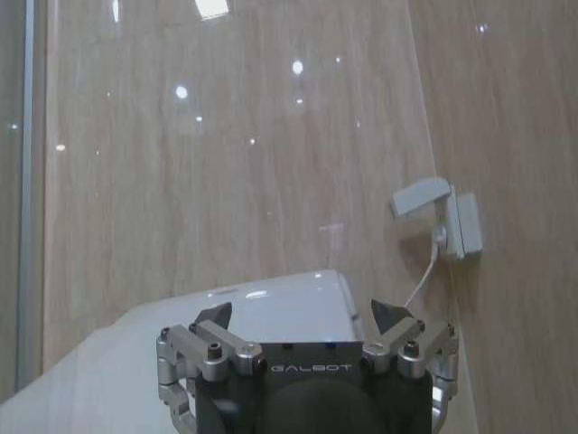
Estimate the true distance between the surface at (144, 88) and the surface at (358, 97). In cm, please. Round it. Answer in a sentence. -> The distance of the surface at (144, 88) from the surface at (358, 97) is about 58cm.
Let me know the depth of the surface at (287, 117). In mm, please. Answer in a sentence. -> The distance from the camera to the surface at (287, 117) is 749mm.
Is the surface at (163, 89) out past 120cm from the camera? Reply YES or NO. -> NO
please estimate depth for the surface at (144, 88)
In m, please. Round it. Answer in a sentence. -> In camera coordinates, the surface at (144, 88) has a depth of 0.81m.
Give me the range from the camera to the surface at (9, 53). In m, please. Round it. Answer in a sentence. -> The camera is separated from the surface at (9, 53) by 0.82m.
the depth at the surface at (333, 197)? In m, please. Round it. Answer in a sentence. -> In camera coordinates, the surface at (333, 197) has a depth of 0.71m.
